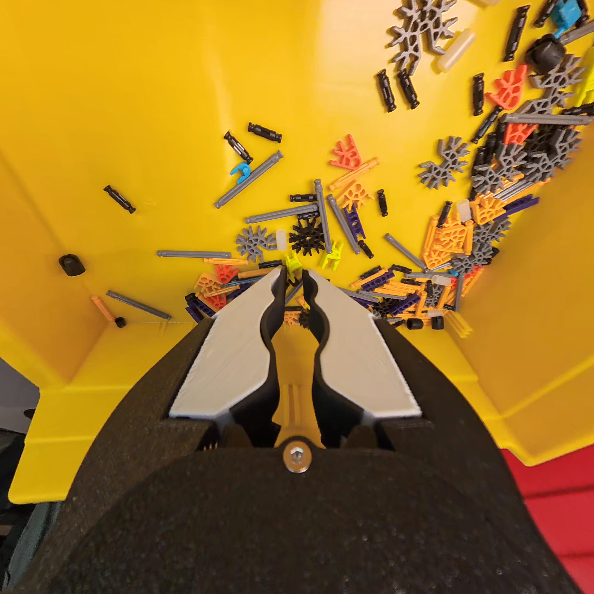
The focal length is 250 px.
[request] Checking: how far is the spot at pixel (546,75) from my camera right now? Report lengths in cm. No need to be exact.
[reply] 10 cm
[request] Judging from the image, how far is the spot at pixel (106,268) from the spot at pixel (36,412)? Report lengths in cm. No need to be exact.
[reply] 9 cm
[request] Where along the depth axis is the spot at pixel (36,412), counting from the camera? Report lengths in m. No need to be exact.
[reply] 0.14 m
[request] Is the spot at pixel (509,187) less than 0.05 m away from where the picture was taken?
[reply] Nope
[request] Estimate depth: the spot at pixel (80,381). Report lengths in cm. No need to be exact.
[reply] 15 cm
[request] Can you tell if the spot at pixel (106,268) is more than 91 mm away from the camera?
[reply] Yep
